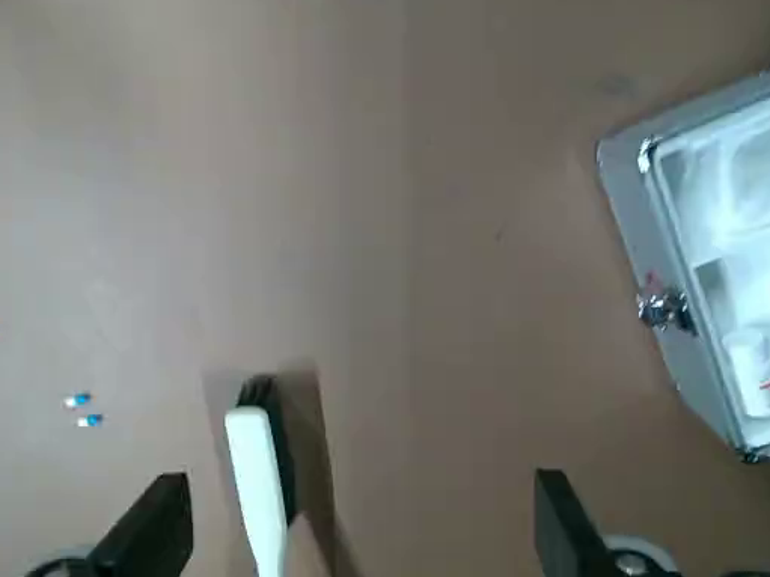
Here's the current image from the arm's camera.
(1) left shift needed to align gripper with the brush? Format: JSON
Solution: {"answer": true}
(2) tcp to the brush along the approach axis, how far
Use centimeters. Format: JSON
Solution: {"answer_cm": 33.7}
